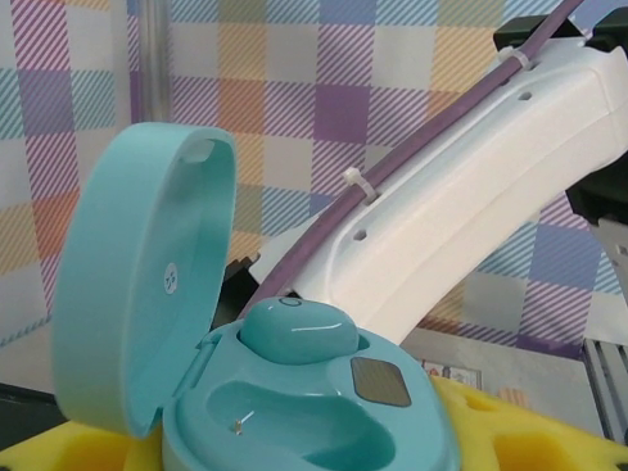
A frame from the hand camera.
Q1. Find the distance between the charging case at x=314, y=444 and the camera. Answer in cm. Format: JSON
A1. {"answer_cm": 7}

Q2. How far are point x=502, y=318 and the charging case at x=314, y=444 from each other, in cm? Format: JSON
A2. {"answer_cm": 78}

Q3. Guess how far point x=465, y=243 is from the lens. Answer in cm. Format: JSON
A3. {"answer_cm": 21}

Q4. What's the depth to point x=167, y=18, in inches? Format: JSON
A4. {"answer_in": 33}

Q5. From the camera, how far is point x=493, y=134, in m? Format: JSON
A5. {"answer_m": 0.20}

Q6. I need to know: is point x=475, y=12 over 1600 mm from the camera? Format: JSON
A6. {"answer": false}

